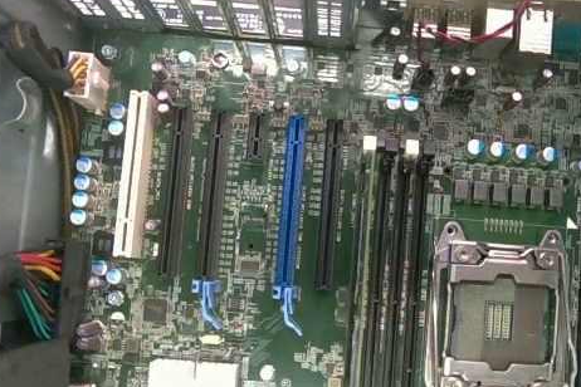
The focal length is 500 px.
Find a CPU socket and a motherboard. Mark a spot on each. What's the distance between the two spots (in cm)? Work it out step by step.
CPU socket: pixel (498, 346), depth ≈ 26.3 cm
Motherboard: pixel (320, 229), depth ≈ 26.3 cm
Difference across the image ≈ 11.4 cm
Depth difference = 26.3 − 26.3 = 0.0 cm
Straight-line distance = √(difference across the image² + depth difference²) = √(11.4² + 0.0²) = 11.4 cm
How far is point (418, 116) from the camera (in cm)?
27.2
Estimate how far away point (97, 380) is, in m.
0.257
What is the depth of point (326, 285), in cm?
26.2
